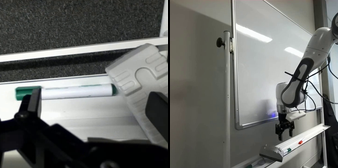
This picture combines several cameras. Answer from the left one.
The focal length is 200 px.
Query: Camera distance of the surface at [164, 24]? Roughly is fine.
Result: Approximately 86 cm.
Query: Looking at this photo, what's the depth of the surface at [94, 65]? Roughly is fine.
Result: Approximately 104 cm.
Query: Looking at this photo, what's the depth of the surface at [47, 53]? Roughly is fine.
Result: Approximately 78 cm.
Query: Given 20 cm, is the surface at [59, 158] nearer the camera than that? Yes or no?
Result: Yes.
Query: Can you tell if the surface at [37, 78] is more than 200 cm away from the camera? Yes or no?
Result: No.
